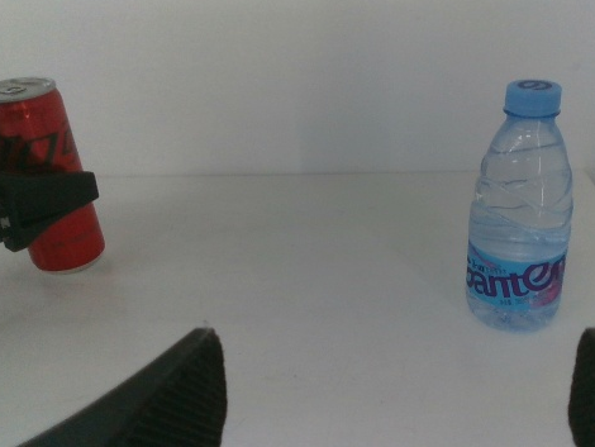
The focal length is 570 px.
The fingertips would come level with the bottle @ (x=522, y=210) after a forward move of 9.5 inches.
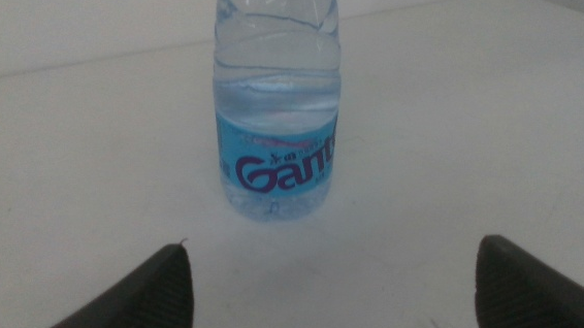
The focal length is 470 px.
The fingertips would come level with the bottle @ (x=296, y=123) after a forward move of 4.3 inches.
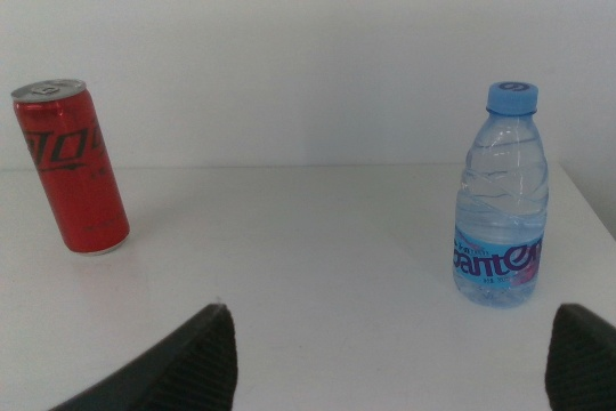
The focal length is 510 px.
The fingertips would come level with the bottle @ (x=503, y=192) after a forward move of 9.6 inches.
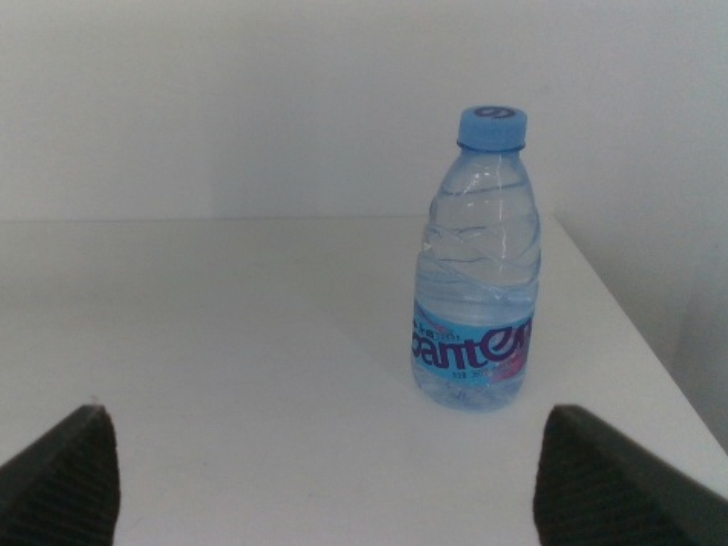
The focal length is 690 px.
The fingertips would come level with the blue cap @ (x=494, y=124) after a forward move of 9.5 inches.
